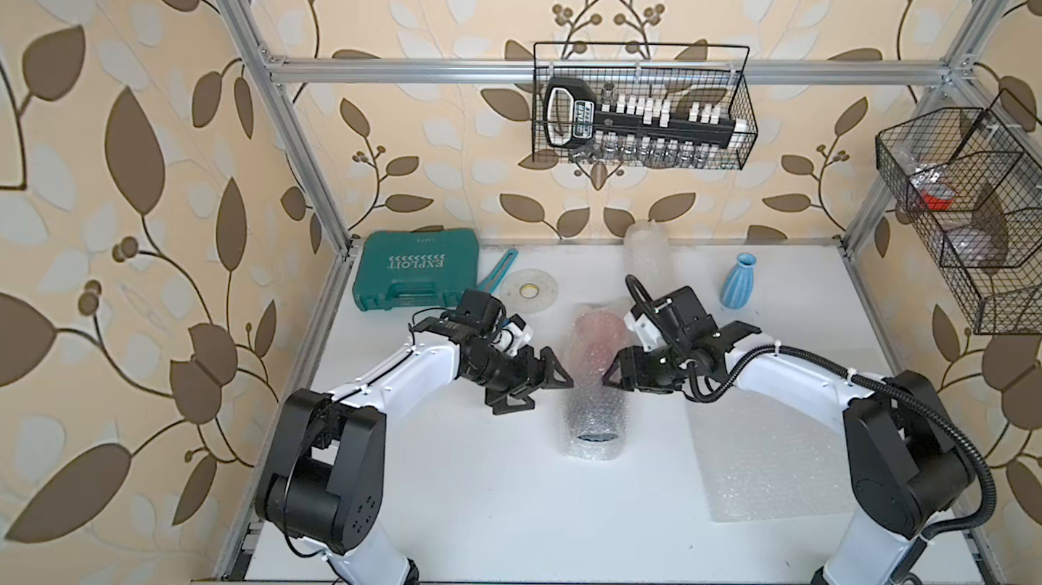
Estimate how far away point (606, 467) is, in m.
0.90
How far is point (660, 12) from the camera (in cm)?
87.3
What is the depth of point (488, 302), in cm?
77.2
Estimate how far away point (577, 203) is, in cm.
117.8
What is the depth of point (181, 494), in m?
0.77
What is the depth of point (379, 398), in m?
0.52
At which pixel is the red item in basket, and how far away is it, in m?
(938, 205), 0.830 m
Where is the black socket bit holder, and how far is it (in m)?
(575, 114), 0.857 m
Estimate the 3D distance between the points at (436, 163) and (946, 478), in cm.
96.8
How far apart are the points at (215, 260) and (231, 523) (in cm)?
43.7
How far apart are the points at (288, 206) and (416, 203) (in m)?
0.25
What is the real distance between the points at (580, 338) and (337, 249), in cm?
66.1
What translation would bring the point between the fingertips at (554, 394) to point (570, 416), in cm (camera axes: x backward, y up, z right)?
1.9, -3.1, 2.7
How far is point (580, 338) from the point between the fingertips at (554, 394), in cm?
13.3
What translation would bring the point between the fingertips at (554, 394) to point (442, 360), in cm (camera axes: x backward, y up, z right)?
22.5, 8.3, -13.0
